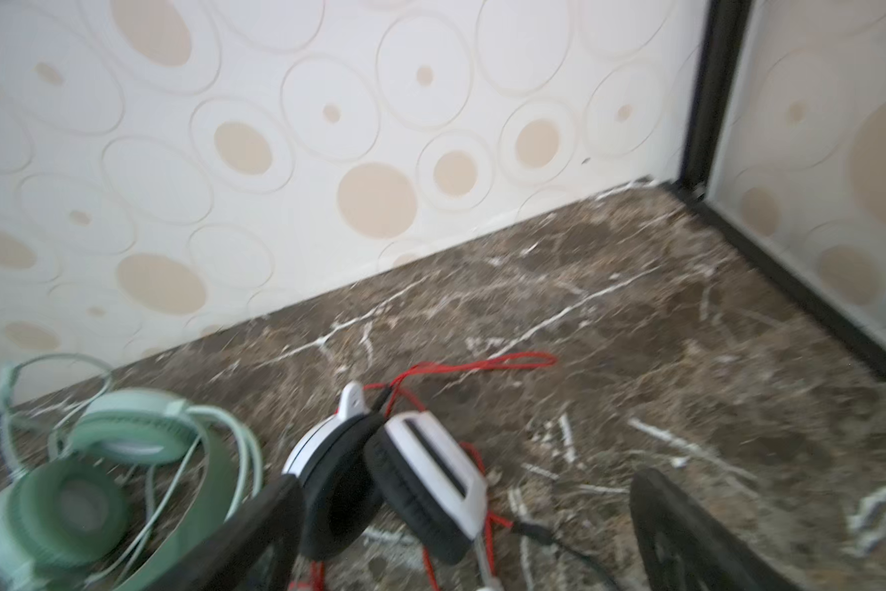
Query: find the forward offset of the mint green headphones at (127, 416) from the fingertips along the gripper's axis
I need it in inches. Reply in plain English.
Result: Along the gripper's pointing direction, the mint green headphones at (127, 416) lies ahead of the fingertips by 7.9in.
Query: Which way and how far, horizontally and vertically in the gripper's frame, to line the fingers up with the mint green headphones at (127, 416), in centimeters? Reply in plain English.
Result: To line the gripper up with the mint green headphones at (127, 416) in its own frame, it should move 35.0cm left and 17.3cm down.
